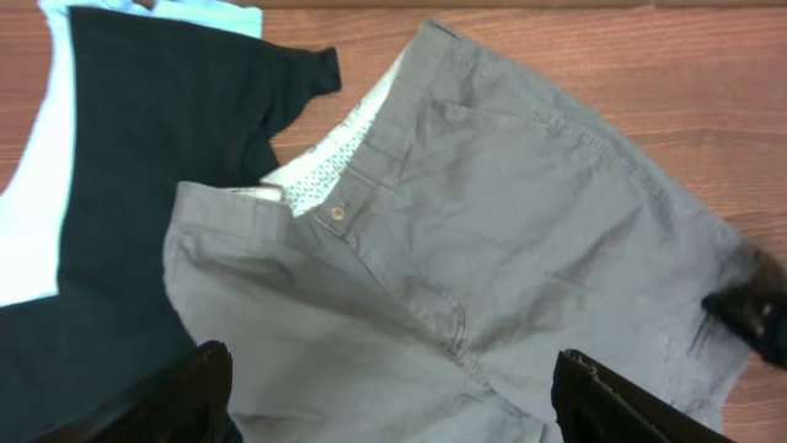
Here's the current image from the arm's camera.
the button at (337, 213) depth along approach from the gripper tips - 32.8cm
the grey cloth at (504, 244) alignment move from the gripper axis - right by 12.2cm, down by 14.6cm
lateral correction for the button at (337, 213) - left
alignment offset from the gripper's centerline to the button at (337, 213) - left by 6.4cm, down by 11.2cm
